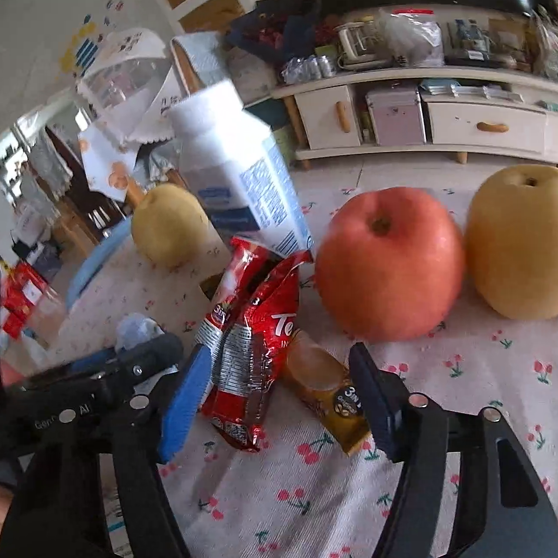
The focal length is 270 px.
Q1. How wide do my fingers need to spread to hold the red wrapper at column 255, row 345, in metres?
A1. 0.033

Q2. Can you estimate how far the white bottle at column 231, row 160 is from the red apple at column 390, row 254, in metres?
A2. 0.091

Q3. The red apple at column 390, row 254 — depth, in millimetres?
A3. 99

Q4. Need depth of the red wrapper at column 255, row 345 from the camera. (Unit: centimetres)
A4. 12.9

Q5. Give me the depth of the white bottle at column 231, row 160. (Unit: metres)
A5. 0.127

